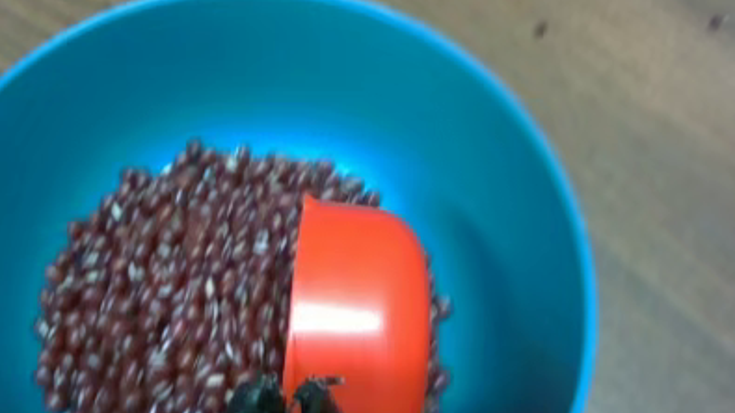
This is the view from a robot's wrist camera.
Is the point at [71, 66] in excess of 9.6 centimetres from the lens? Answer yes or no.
Yes
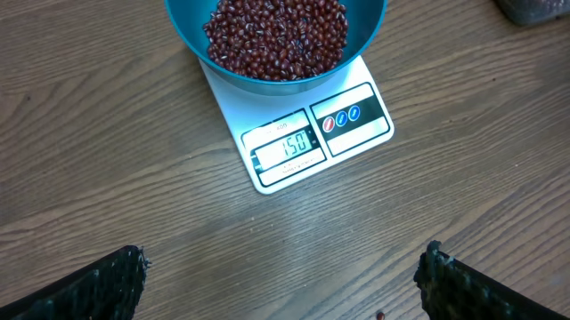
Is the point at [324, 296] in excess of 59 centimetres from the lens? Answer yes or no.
No
